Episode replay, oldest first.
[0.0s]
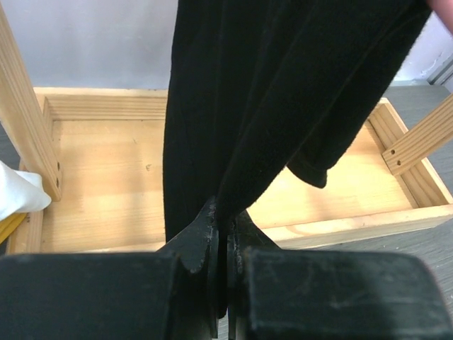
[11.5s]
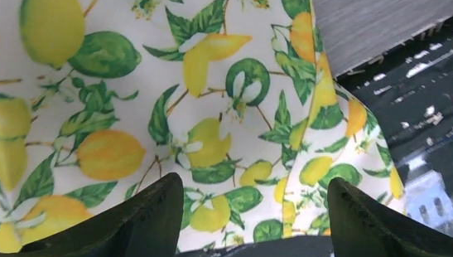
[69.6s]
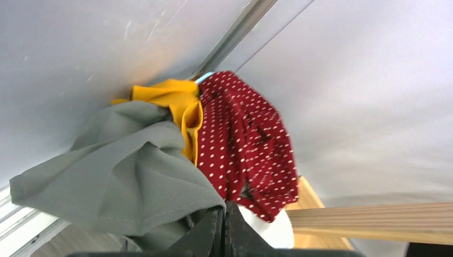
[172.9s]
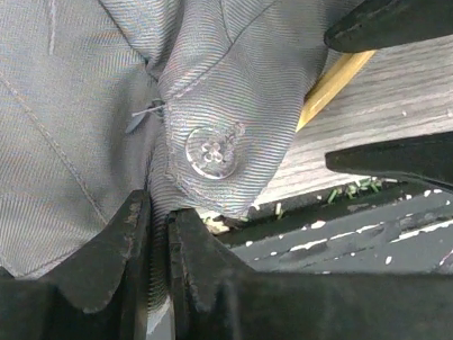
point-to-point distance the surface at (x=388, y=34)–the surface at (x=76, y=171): 110 mm
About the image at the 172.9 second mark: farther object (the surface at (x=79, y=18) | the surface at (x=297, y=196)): The surface at (x=297, y=196)
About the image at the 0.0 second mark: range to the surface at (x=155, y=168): 411 mm
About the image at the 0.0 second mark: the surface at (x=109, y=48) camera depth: 432 mm
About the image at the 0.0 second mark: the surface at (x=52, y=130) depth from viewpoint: 406 mm
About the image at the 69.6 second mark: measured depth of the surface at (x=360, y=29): 360 mm
